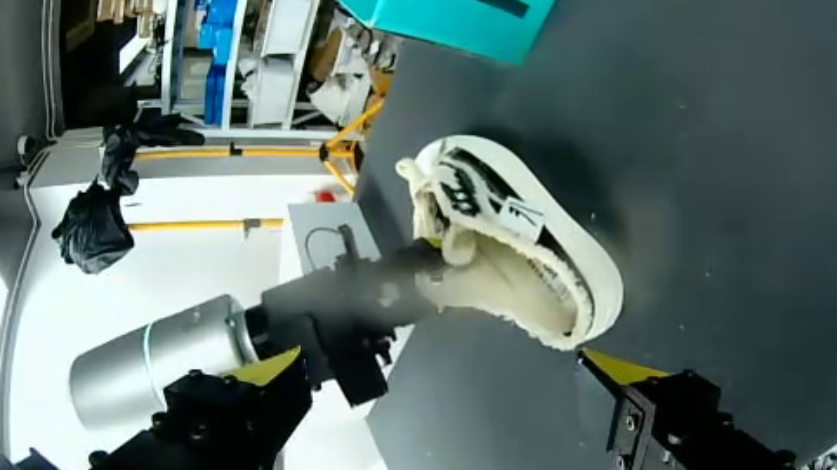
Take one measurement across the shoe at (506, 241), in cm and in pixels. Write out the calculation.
Actual size ≈ 12.1 cm
Edge pixels: (438, 305), (552, 199)
Apparent size = √((552 − 438)² + (305 − 199)²) = 156 px
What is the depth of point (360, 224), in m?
0.652
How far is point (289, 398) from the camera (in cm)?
9.0
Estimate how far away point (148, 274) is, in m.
1.466
